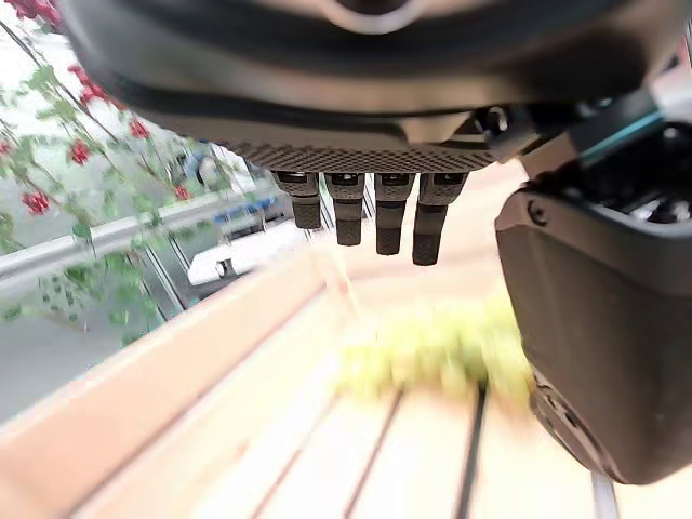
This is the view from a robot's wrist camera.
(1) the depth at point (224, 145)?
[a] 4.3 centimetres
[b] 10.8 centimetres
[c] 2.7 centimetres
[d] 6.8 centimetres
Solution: [d] 6.8 centimetres
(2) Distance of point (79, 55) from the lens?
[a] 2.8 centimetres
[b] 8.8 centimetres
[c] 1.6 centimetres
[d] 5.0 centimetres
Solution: [d] 5.0 centimetres
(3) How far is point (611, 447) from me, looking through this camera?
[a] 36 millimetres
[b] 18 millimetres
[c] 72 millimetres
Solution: [c] 72 millimetres
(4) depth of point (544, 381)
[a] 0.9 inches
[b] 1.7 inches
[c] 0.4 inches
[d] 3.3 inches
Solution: [d] 3.3 inches
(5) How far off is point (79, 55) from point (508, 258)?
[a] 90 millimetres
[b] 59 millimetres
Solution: [a] 90 millimetres
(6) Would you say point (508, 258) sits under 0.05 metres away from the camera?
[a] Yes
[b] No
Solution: [b] No
